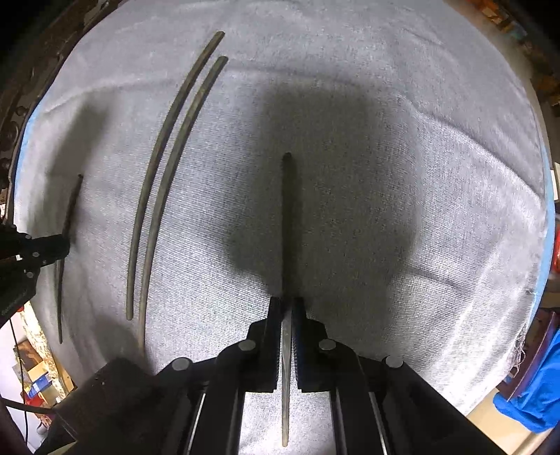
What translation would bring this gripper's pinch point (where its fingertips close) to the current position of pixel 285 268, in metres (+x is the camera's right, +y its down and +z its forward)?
(0.000, -0.026, -0.022)

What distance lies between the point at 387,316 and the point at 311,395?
71mm

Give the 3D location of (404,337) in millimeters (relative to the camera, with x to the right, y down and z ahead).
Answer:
(73, 55, 107)

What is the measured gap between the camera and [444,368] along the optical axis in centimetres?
10.8

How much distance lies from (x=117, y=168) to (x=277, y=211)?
0.113m

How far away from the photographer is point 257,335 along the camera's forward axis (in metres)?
0.085

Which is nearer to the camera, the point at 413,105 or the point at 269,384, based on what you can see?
the point at 269,384

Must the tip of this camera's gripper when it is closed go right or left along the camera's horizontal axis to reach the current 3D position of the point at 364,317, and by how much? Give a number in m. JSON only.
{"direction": "right", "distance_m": 0.043}

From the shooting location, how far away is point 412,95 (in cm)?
9.0

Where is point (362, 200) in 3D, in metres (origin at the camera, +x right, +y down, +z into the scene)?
(0.039, -0.023, 0.101)

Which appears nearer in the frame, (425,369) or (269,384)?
(269,384)

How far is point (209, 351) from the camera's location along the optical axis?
0.115 meters

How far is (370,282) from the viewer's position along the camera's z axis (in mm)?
105

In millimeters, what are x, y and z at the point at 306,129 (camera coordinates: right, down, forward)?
(12, -60, 98)

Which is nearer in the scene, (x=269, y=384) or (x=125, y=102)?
(x=269, y=384)

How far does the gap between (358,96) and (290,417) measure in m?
0.212

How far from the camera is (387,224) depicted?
101 mm

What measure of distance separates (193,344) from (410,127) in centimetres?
18.2

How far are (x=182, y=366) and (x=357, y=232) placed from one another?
97 millimetres

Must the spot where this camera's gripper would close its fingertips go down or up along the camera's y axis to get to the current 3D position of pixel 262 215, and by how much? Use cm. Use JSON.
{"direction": "up", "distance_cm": 5.2}

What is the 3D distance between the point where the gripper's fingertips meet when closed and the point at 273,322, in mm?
37

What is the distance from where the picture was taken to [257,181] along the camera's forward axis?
0.336 feet

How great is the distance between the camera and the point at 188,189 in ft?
0.342

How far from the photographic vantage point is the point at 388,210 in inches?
3.95

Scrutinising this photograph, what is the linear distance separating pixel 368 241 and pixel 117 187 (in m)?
0.156
